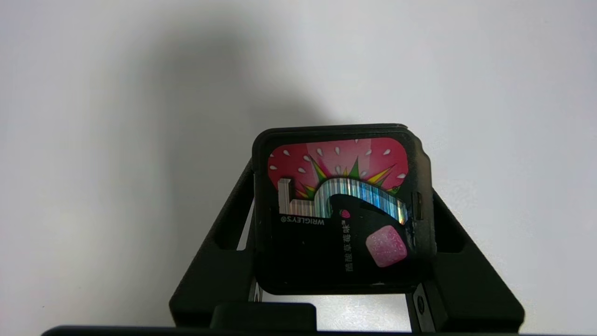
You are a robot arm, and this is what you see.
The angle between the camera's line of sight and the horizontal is 85 degrees.
